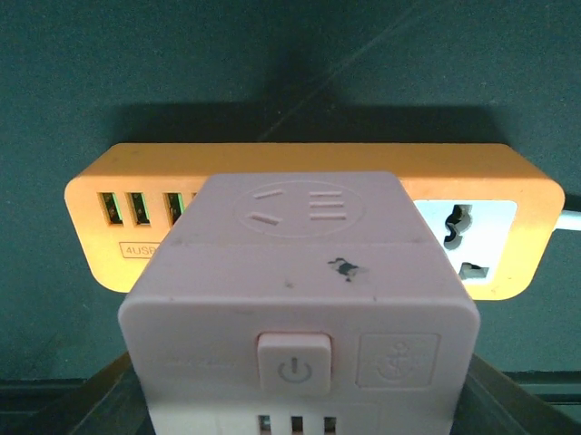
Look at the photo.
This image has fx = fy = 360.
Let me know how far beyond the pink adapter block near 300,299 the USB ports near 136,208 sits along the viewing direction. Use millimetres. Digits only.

67

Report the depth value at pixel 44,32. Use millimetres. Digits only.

118

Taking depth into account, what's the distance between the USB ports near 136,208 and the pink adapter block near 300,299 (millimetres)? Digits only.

86

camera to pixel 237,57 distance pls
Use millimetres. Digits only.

119

